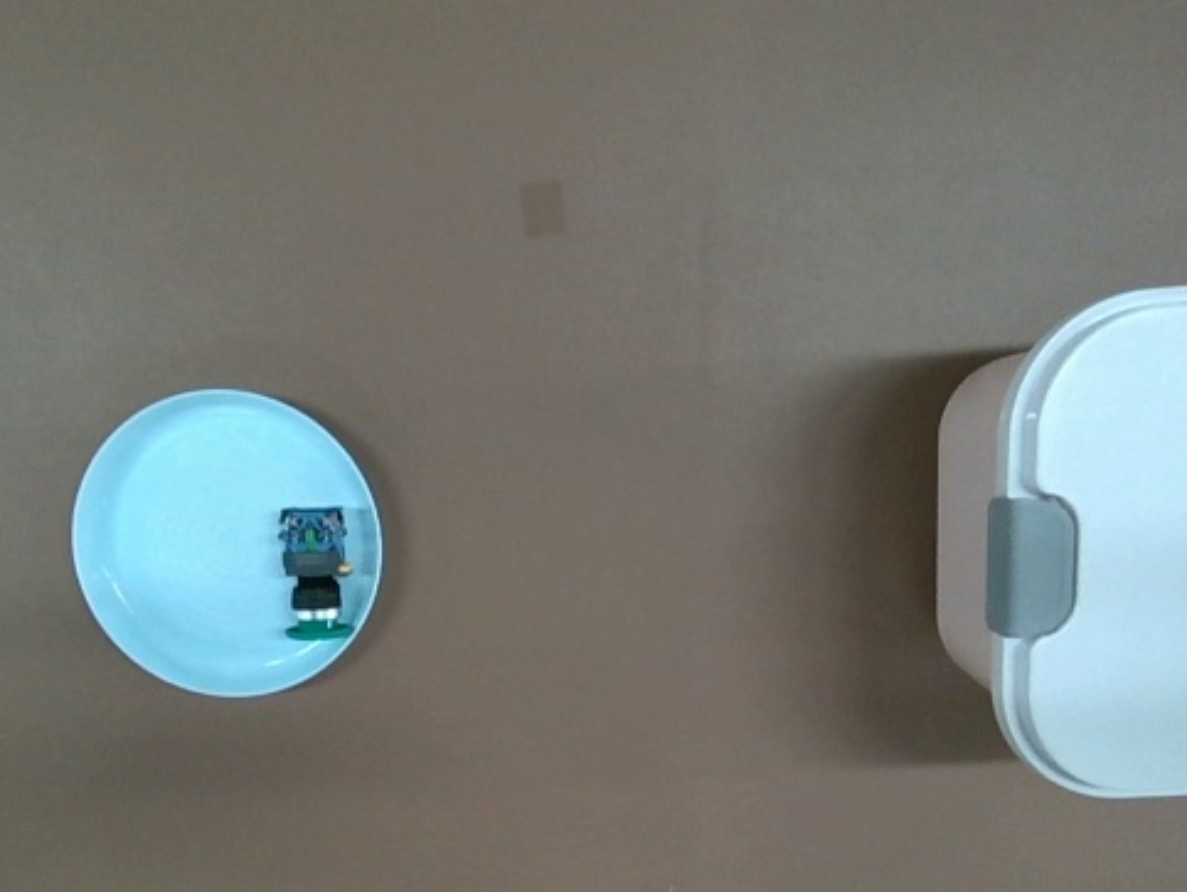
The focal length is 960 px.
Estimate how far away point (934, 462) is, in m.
0.576
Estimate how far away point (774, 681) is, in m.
0.601
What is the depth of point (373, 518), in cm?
56.4
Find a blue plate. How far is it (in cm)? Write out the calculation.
Location: (185, 587)
Edges: (72, 543), (382, 543)
Span in pixels = 382 - 72 = 310 px
Actual span ≈ 18.7 cm
Depth = focal length × actual span / span in pixels = 960 × 18.7 / 310 = 57.9 cm
